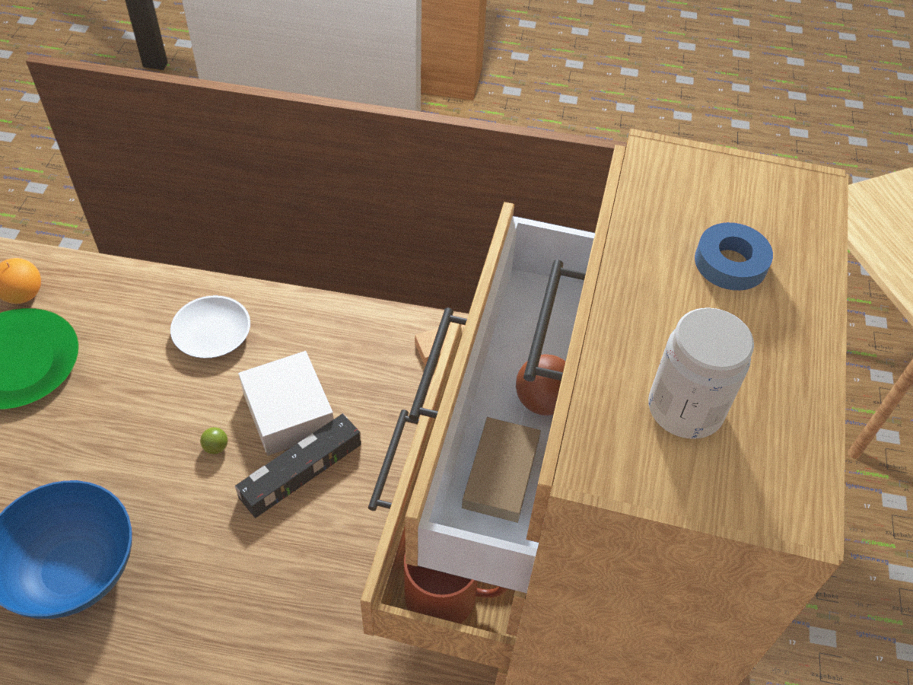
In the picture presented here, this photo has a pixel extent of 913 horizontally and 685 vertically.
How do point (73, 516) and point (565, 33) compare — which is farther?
point (565, 33)

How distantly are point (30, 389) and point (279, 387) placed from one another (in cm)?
39.2

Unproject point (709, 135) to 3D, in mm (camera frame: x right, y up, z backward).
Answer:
(752, 614, -2899)

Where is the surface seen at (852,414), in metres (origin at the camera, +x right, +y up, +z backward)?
(0.943, -0.171, -2.321)

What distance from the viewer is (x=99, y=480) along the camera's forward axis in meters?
1.417

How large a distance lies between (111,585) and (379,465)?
1.323 feet

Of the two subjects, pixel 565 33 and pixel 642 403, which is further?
pixel 565 33

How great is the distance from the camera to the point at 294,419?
1.425m

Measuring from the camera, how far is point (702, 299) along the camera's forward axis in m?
0.891

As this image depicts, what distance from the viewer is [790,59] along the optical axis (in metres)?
3.133

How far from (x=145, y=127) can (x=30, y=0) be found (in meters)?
1.759

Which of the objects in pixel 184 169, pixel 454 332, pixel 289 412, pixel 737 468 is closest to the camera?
pixel 737 468

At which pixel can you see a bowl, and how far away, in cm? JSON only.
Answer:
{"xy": [62, 549], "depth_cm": 134.7}

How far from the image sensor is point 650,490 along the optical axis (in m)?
0.771

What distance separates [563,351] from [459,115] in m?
1.910

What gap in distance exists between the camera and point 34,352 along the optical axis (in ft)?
5.061

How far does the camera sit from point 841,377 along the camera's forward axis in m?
0.845

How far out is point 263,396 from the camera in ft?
4.748
